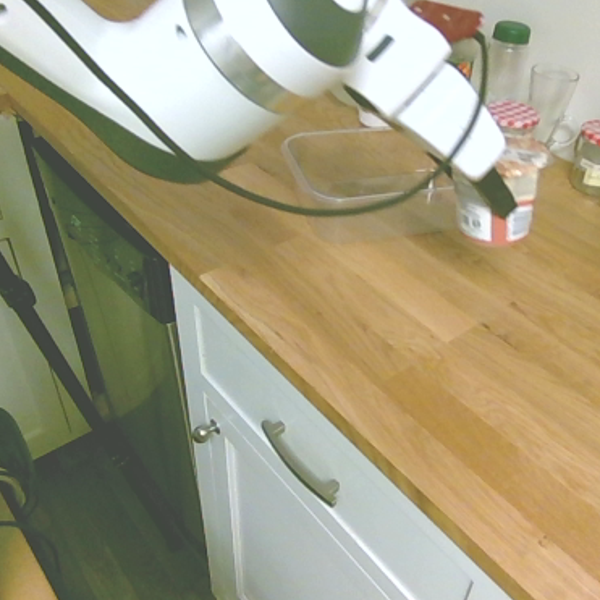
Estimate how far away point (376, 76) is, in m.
0.41
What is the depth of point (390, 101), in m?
0.42
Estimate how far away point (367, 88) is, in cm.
41.6
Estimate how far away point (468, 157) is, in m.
0.45
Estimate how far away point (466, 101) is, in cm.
43.0
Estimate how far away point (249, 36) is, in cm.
33.0
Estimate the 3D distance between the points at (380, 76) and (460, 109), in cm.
5.9
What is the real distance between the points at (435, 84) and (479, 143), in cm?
5.3
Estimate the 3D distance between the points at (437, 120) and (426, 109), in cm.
1.1
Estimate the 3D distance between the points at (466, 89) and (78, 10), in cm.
23.8
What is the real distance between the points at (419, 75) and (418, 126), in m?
0.03
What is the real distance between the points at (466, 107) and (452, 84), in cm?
1.9
